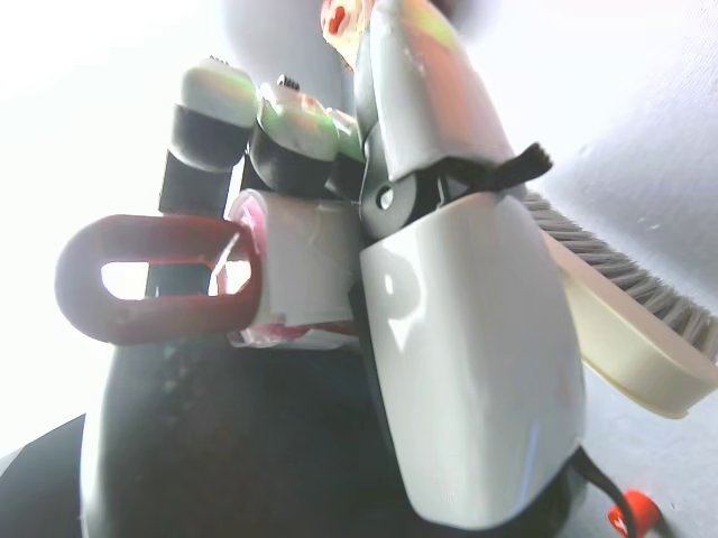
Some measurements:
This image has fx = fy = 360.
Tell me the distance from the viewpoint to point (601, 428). 12in
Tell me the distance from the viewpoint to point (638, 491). 12in
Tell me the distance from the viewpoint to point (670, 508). 11in
